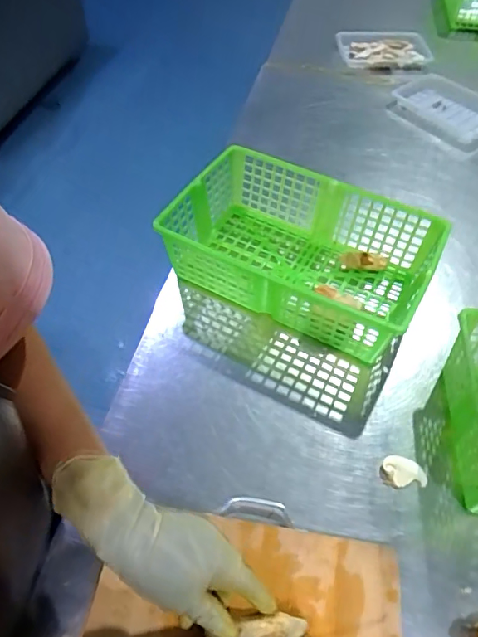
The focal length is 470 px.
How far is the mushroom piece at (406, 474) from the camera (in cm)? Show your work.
Endpoints: (379, 474), (425, 474)
Actual size ≈ 5.1 cm
Apparent size = 425 - 379 = 46 px
Depth = focal length · actual size / apparent size = 470 · 5.1 / 46 = 52.1 cm
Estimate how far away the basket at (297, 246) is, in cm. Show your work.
Endpoints: (181, 191), (421, 298)
Actual size ≈ 36.8 cm
Apparent size = √((421 - 181)² + (298 - 191)²) = 263 px
Depth = focal length · actual size / apparent size = 470 · 36.8 / 263 = 65.8 cm
